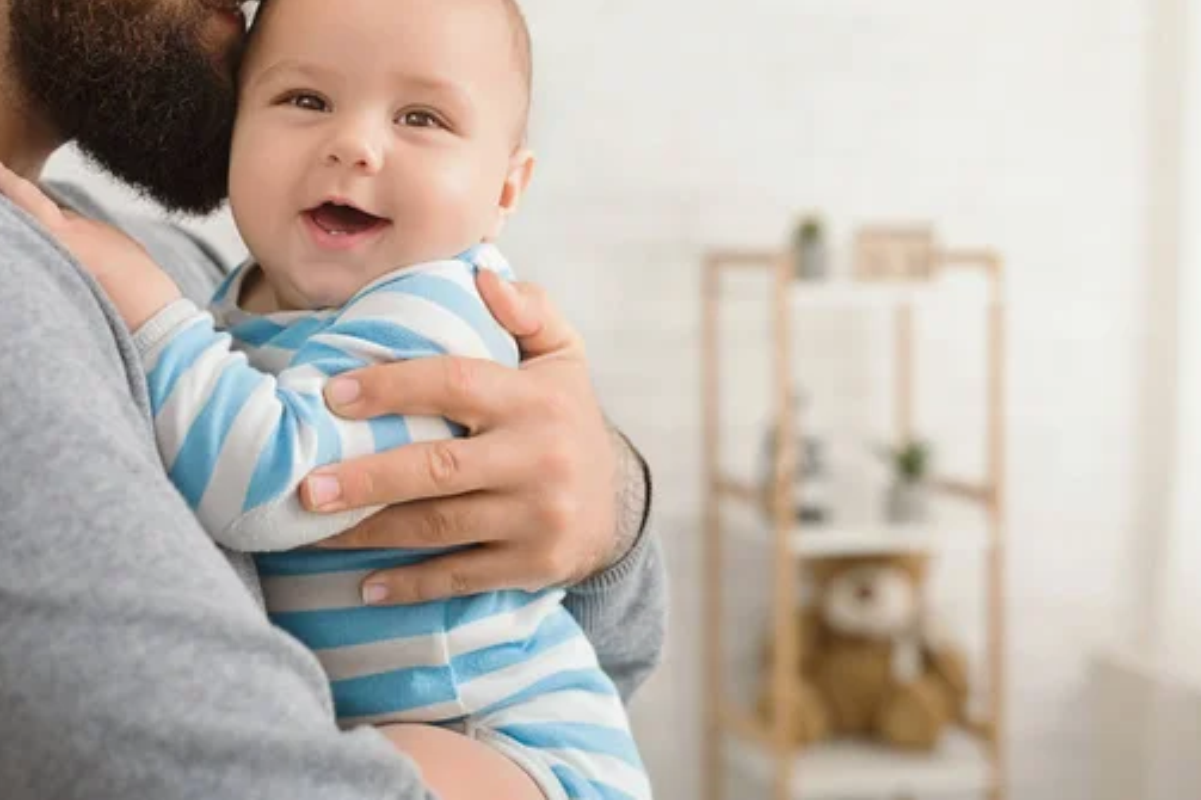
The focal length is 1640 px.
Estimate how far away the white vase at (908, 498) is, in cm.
317.6
